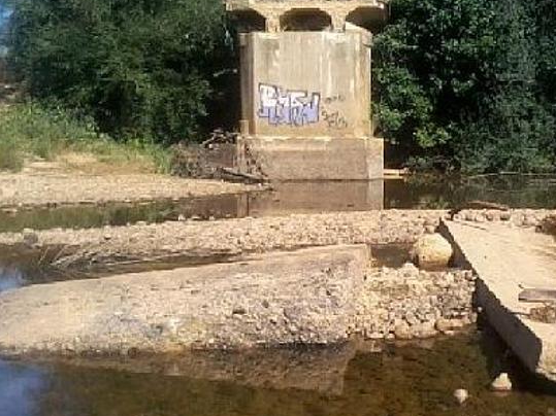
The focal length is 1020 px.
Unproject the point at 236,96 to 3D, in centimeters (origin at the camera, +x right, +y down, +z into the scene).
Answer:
(-126, -342, 3126)

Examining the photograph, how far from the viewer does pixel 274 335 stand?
1066 centimetres

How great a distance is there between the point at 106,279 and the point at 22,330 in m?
1.83

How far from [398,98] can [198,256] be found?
16.0 meters

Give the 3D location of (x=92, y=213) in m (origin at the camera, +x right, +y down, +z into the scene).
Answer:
(-3.65, 0.11, 20.26)

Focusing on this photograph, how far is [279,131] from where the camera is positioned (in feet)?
88.7

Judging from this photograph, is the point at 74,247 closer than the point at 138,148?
Yes

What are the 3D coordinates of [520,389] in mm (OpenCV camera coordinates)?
(2192, 1648, 9058)

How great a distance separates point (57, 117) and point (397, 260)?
16.3 m

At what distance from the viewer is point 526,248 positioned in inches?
574

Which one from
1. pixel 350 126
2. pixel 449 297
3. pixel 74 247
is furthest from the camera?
pixel 350 126

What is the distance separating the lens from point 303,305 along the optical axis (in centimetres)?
1099

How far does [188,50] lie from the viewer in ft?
98.7

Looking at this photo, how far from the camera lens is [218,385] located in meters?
9.52

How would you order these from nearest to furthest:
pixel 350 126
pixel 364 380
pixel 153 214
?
pixel 364 380 → pixel 153 214 → pixel 350 126

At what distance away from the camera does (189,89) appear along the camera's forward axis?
3007 centimetres

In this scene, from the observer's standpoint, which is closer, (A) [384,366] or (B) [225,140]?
(A) [384,366]

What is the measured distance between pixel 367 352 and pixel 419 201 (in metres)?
12.6

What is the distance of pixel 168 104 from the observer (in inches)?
1176

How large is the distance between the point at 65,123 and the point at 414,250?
16.2 m

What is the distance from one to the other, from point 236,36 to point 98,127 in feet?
16.1

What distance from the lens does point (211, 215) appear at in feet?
65.3

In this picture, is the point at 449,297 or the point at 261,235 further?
the point at 261,235
